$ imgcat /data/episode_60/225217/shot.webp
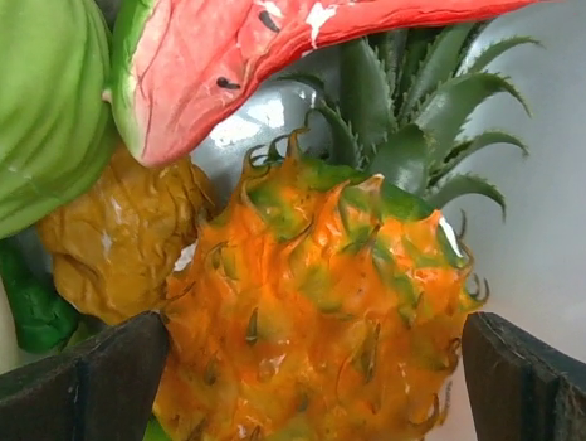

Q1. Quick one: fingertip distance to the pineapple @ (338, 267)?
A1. roughly 1.0 inches

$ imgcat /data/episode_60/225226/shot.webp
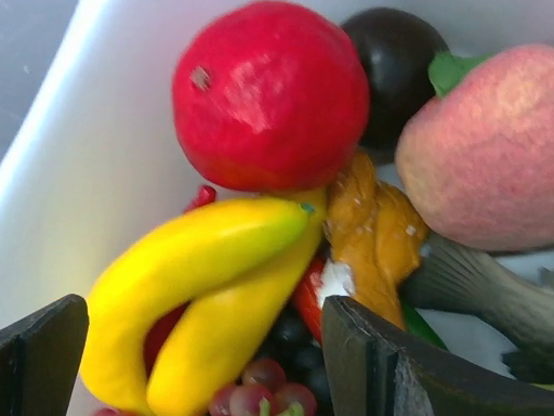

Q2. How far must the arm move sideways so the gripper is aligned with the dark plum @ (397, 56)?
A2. right: 3.0 inches

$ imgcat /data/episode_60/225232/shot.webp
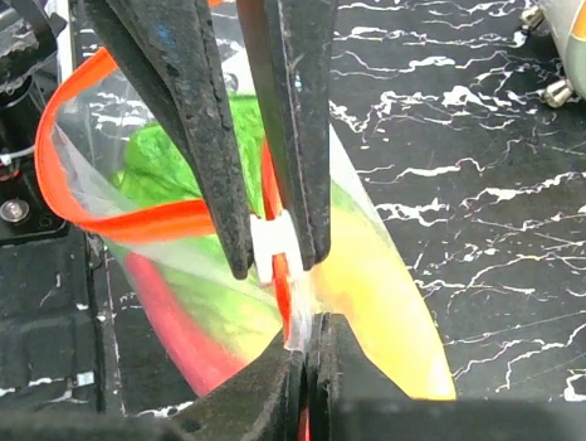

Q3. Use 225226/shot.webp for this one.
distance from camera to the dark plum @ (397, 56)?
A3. roughly 7.3 inches

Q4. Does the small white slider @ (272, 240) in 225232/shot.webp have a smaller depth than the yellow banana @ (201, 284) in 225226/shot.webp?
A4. yes

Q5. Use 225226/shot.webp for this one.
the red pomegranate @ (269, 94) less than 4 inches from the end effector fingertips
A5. yes

